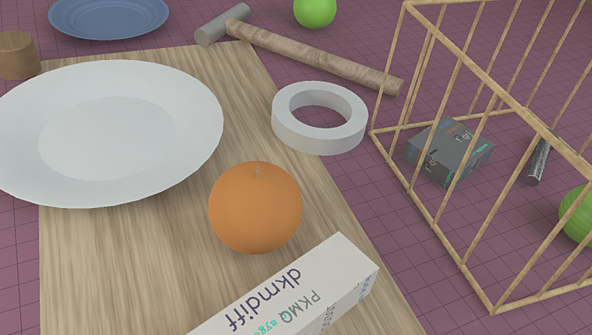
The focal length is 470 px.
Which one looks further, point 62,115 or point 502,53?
point 502,53

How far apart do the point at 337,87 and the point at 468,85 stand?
0.211m

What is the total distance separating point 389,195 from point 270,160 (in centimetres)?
13.4

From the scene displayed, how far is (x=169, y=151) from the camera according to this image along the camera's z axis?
0.501m

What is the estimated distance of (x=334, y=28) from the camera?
0.750 meters

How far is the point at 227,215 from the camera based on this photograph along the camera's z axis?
37.6 cm

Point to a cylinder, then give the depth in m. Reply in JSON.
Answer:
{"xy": [18, 56], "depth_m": 0.551}

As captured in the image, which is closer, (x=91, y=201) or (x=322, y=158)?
(x=91, y=201)

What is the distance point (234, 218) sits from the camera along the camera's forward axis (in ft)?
1.226

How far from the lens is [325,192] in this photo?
487 millimetres

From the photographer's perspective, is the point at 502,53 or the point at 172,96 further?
the point at 502,53

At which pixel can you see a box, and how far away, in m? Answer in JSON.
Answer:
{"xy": [447, 151], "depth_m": 0.511}

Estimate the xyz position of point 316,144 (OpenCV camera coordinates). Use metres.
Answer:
(0.023, -0.025, 0.516)

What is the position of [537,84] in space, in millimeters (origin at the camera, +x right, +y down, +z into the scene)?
(313, -107, 603)

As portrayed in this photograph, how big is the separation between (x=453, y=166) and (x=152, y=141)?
32.5 cm

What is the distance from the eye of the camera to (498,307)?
0.391 m

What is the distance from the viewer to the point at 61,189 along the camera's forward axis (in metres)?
0.439

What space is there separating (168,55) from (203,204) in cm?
28.0

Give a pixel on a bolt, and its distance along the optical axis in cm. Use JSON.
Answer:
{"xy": [539, 160], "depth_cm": 52.8}

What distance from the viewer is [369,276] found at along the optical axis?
372 mm
